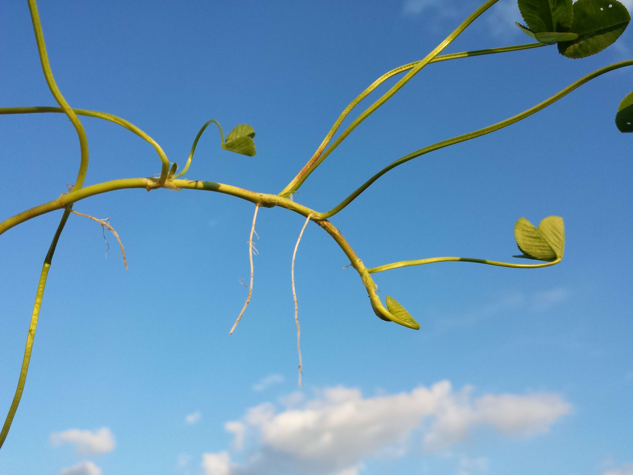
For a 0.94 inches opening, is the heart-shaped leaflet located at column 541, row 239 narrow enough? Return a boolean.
True
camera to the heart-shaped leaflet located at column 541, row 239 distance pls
About 5.4 inches.
